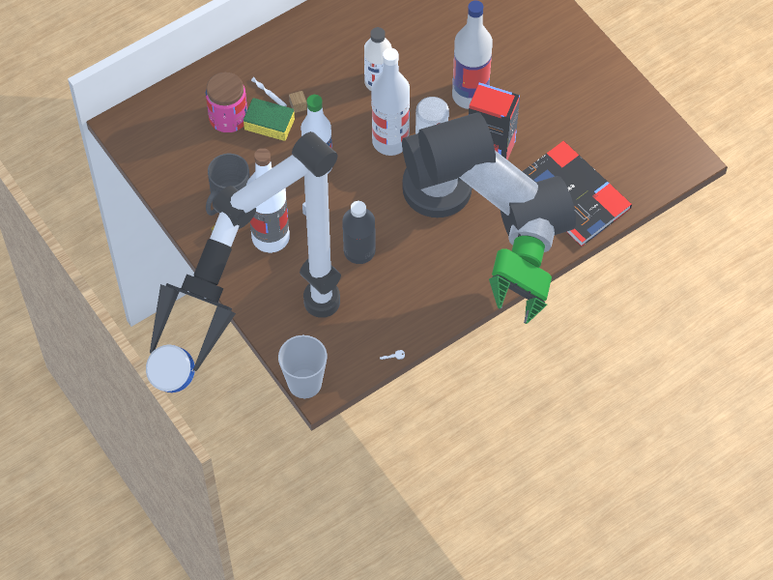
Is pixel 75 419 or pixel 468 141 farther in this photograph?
pixel 75 419

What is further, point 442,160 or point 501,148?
point 501,148

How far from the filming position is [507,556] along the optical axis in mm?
4613

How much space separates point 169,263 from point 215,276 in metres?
1.209

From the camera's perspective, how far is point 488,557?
15.131ft

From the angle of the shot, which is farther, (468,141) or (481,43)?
(481,43)

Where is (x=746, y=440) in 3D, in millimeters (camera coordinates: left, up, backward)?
(-864, -361, -4756)

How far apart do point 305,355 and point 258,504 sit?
96.8cm

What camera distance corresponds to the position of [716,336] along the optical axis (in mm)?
4892

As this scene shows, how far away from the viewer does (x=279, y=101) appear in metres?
4.135

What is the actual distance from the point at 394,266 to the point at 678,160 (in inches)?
25.03

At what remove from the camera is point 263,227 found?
12.749 ft

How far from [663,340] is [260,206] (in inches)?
56.86

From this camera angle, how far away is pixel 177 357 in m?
3.582

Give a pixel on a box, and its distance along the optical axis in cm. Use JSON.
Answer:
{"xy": [498, 115], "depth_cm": 392.9}

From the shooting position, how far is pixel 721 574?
15.060 ft

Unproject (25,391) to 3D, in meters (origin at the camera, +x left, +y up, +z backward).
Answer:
(0.879, -0.246, -4.822)

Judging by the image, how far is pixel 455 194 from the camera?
13.104ft

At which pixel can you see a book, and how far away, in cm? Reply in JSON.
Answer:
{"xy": [584, 189], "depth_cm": 402.0}
